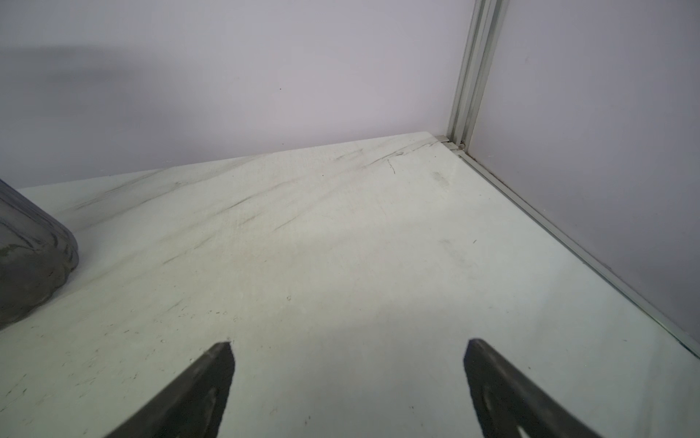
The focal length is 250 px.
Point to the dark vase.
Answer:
(26,265)

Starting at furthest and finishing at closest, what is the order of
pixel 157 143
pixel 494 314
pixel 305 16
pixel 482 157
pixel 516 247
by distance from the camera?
1. pixel 482 157
2. pixel 157 143
3. pixel 305 16
4. pixel 516 247
5. pixel 494 314

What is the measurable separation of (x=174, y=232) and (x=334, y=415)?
23.0 centimetres

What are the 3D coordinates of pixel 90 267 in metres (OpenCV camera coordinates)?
(-0.237, 0.046, 0.228)

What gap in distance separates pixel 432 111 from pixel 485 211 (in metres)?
0.226

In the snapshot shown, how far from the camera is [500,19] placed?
344 mm

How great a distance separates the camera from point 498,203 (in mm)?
290

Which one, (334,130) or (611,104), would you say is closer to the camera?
(611,104)

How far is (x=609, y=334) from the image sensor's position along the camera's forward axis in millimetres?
177

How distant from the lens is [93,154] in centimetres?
34.4

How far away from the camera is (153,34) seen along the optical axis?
0.966 ft

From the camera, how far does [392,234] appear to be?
0.255 metres

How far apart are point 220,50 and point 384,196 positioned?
0.905 ft

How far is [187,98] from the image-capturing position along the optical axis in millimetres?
339

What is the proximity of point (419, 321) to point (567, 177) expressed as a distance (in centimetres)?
25.5

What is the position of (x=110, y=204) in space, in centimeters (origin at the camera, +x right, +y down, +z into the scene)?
(-28.7, -1.1, 29.8)

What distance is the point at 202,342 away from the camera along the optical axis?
0.177 meters
